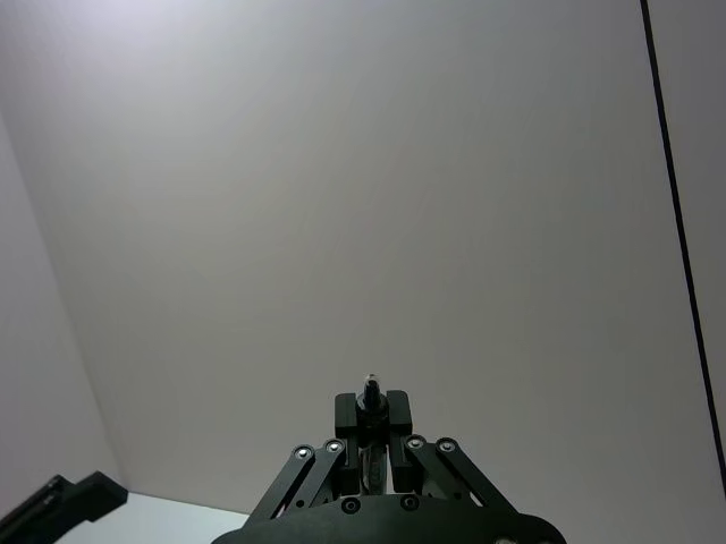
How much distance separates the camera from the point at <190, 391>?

Seen from the camera, the point at <190, 391> lies at a depth of 71.0 centimeters.

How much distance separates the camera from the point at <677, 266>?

Seen from the camera, the point at <677, 266> lies at a depth of 35.9 centimeters.

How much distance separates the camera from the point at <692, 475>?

Seen from the camera, the point at <692, 475> lies at a depth of 39.0 centimeters.

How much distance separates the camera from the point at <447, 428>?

Seen from the camera, the point at <447, 428> lies at a depth of 50.2 centimeters.

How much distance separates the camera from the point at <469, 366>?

Seen from the camera, the point at <469, 366> lies at a depth of 47.1 centimeters.

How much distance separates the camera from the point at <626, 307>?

Seen from the camera, the point at <626, 307> lies at a depth of 38.4 centimeters.

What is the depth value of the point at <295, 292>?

The camera's distance to the point at <295, 292> comes out to 56.0 centimeters.

